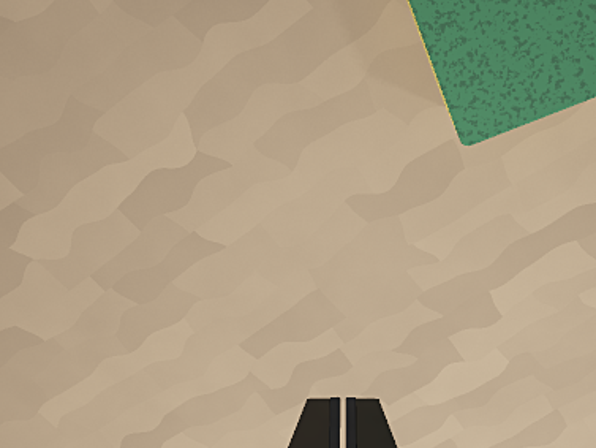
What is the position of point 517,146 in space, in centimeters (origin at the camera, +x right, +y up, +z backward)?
(9.0, 3.2, -26.6)

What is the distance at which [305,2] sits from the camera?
0.797 ft

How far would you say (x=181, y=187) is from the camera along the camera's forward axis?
0.928 ft

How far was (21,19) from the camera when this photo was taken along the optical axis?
0.826 feet

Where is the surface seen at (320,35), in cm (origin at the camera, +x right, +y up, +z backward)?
(0.8, 7.0, -24.9)

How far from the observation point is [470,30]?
0.208 metres

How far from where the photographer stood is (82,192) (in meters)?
0.286

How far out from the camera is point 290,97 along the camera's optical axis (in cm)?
26.1

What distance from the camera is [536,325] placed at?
311mm

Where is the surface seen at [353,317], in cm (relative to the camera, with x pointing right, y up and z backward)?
(2.6, -4.4, -31.3)

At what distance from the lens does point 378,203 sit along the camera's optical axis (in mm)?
282

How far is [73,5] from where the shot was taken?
0.814 feet
